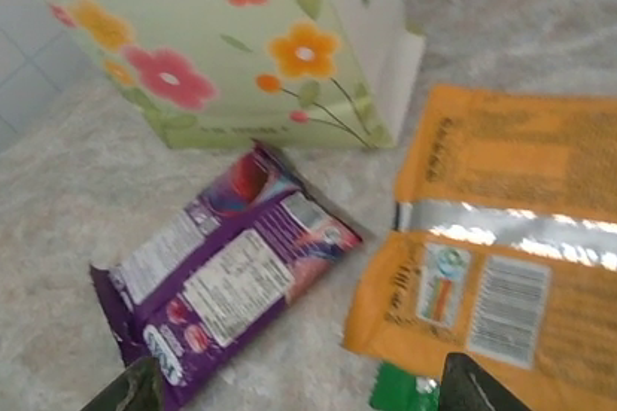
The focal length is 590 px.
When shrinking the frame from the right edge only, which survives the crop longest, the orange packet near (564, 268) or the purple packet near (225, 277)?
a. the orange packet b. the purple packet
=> b
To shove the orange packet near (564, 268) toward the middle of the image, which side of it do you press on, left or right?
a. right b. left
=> a
